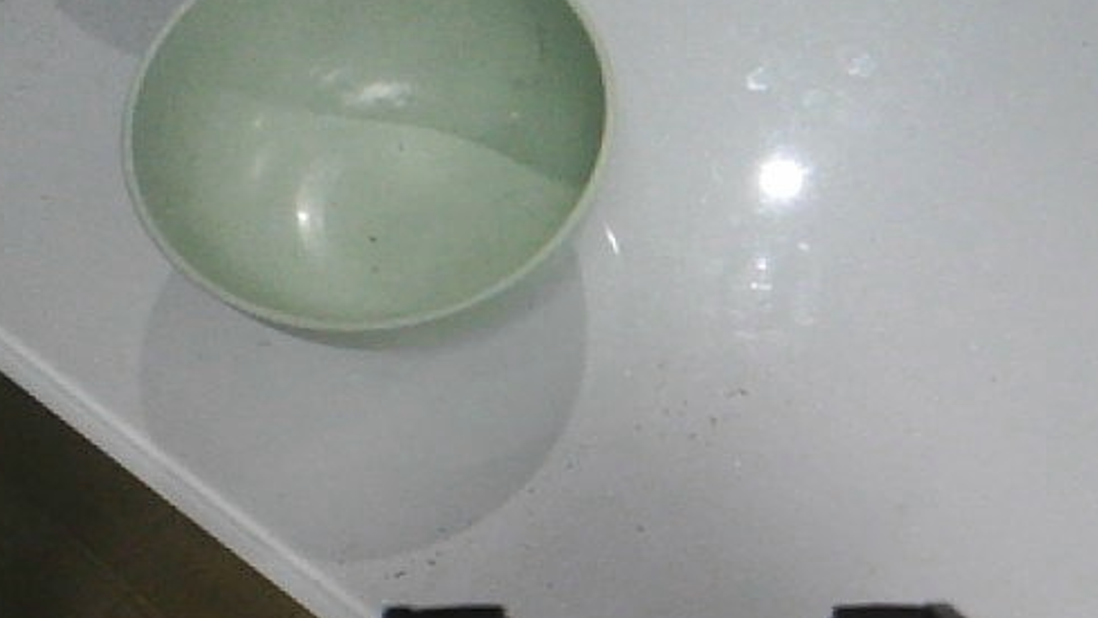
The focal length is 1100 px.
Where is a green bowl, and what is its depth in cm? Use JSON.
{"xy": [369, 120], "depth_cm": 35.8}
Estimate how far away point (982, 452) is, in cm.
33.4
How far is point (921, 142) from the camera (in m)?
0.371
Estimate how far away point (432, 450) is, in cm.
33.2
